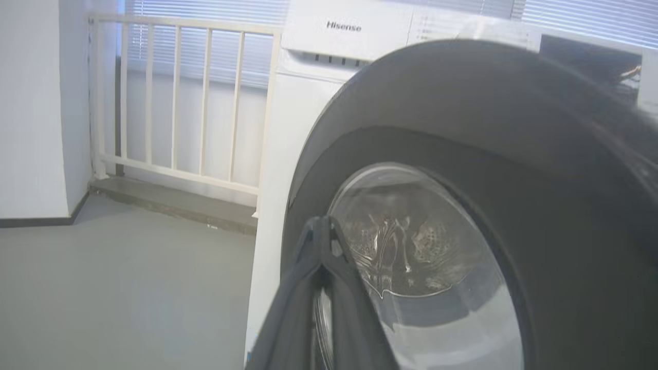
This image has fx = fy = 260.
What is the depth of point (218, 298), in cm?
84.7
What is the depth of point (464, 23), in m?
0.36
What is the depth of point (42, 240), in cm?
96.6
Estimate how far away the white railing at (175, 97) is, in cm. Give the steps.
Real span ≈ 79.1 cm
Edges: (166, 175), (186, 19)
Span in pixels = √((186 − 166)² + (175 − 19)²) = 157 px
Distance = focal length × real span ÷ span in pixels = 260 × 79.1 ÷ 157 = 131.0 cm
